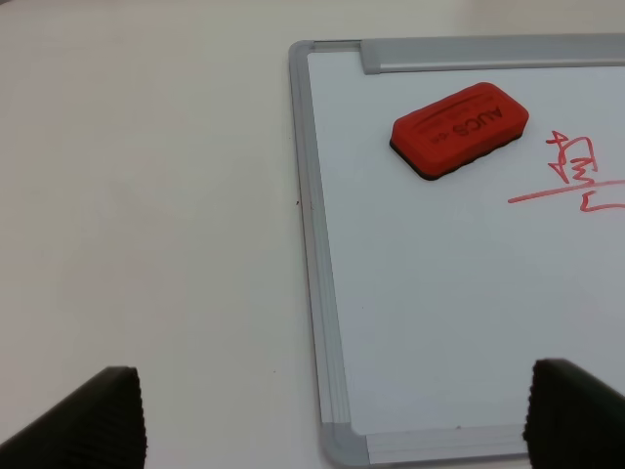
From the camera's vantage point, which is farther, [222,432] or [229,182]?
[229,182]

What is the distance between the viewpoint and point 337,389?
358 millimetres

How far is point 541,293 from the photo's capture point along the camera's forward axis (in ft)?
1.324

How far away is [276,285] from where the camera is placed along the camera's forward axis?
1.328 ft

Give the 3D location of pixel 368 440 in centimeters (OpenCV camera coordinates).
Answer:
(3.3, 11.9, 33.9)

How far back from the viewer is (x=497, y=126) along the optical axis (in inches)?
18.78

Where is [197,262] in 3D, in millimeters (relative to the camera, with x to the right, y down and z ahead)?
(-79, 22, 415)

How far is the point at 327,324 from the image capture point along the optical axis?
0.385 metres

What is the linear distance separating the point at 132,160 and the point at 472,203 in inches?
10.60

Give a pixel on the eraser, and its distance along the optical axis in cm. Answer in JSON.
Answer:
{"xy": [459, 130], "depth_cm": 47.4}

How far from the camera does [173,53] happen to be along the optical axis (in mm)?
569

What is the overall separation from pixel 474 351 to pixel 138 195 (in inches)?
10.51

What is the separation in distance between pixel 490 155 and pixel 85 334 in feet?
1.095

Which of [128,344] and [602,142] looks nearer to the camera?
[128,344]

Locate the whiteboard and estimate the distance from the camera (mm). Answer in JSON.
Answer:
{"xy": [410, 323], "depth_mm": 387}

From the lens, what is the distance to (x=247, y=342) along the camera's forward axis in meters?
0.377

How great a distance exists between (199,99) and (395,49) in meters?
0.194

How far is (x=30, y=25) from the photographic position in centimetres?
59.2
